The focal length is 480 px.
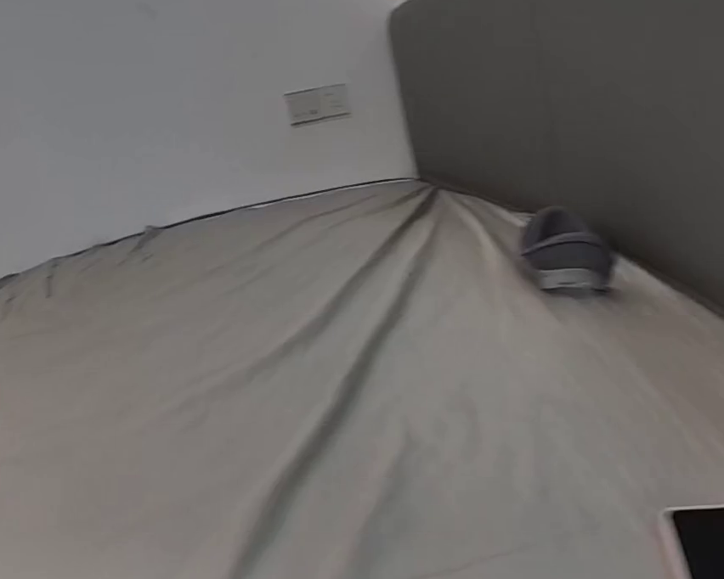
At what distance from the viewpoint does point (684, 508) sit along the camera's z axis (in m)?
0.265

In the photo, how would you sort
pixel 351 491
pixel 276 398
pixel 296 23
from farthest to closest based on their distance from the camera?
pixel 296 23 > pixel 276 398 > pixel 351 491

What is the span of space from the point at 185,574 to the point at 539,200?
82.0cm

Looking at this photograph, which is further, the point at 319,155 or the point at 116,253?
the point at 319,155

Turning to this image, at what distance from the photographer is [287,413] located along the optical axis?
413mm

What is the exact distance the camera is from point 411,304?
23.47 inches

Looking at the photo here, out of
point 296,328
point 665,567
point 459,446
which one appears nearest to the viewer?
point 665,567

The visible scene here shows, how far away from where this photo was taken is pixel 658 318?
1.670 ft

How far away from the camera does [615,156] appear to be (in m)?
0.628

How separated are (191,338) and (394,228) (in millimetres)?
456

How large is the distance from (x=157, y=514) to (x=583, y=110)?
29.32 inches

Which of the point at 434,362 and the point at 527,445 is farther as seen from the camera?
the point at 434,362

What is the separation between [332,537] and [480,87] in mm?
911

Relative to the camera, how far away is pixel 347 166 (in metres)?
1.461

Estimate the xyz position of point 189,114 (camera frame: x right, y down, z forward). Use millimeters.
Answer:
(-462, -526, 1295)

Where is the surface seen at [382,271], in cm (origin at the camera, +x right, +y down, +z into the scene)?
(3.0, -2.7, 70.9)

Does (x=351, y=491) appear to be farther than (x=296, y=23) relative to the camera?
No

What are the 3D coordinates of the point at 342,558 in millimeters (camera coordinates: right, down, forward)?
(-7, 163, 264)

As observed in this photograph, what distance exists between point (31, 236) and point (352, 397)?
4.318 ft

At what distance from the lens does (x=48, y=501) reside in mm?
329

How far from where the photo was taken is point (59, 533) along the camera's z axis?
0.293 meters

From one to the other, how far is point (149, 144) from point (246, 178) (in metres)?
0.300

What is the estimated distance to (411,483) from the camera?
0.319m
